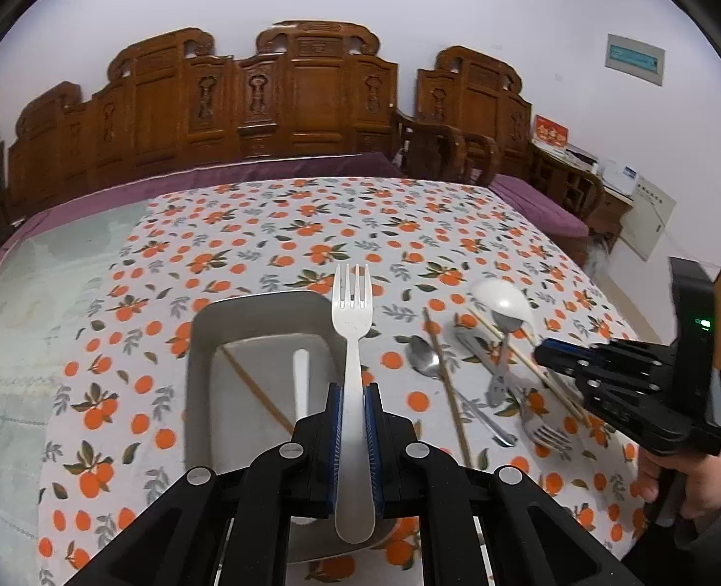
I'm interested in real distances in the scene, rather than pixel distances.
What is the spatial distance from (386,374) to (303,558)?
176 mm

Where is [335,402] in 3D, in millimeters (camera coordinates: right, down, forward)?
(-9, 40, 104)

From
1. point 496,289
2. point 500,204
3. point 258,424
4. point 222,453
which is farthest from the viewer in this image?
point 500,204

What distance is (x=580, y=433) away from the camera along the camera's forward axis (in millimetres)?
226

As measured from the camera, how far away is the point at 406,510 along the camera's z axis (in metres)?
0.063

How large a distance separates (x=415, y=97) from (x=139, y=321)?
55.96 inches

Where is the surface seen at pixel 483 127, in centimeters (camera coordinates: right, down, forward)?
(62.4, -85.6, 127.9)

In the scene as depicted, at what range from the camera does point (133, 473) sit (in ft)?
0.514

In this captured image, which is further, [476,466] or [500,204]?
[500,204]

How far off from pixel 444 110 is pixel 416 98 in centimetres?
14.6

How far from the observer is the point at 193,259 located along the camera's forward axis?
14.72 inches

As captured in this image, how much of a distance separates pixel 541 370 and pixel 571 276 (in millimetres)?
292

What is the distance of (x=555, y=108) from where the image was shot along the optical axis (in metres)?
1.255

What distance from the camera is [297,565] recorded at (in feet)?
0.443

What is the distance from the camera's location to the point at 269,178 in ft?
3.055

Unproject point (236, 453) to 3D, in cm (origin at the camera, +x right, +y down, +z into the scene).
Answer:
(-9.5, 12.1, 19.2)

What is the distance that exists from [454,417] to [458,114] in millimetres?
1447

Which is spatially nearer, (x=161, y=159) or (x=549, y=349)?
(x=549, y=349)

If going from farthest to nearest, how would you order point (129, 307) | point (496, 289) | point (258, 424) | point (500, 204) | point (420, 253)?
point (500, 204) > point (420, 253) > point (129, 307) > point (496, 289) > point (258, 424)

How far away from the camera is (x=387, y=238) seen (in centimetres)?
45.8

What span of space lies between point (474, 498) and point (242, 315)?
0.797ft

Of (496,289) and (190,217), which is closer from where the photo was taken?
(496,289)

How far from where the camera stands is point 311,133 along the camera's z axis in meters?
1.126
